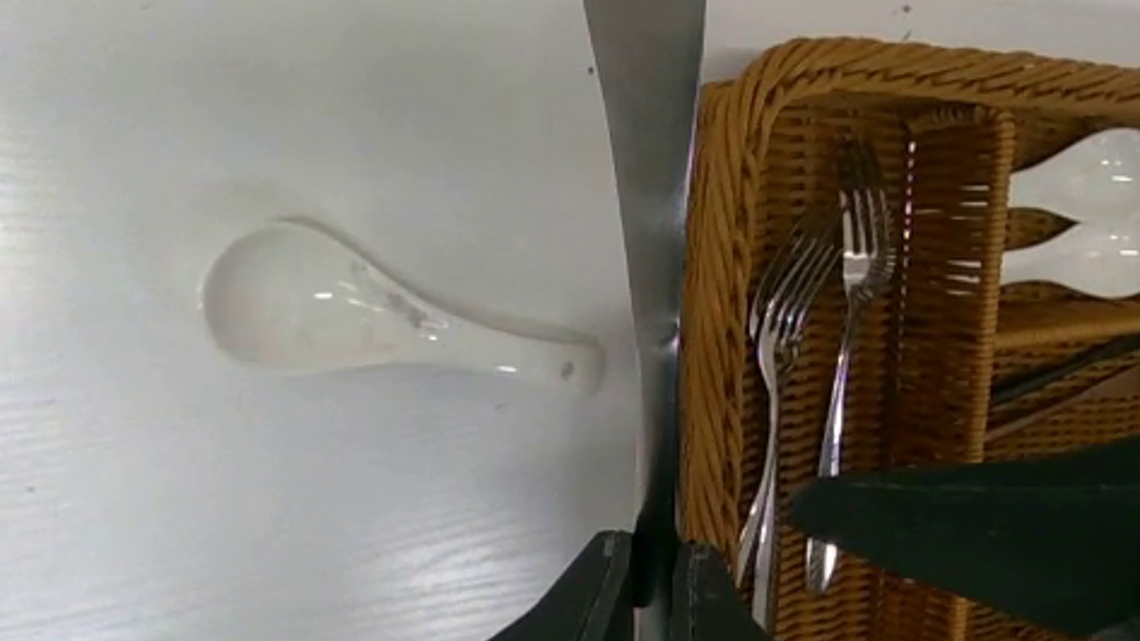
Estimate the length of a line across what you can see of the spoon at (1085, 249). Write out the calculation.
Physical span ~ 3.4 cm
Edges: (1081, 224), (1093, 295)
Span in the image = sqrt((1093 - 1081)**2 + (295 - 224)**2) = 72 px
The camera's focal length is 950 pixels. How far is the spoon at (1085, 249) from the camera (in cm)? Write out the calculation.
Distance = focal length * physical span / span in the image = 950 * 3.4 / 72 = 44.9 cm
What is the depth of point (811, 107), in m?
0.352
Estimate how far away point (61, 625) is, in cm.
26.6
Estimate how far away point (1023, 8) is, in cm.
40.9
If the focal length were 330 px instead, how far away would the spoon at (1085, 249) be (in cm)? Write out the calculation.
Distance = focal length * physical span / span in the image = 330 * 3.4 / 72 = 15.6 cm
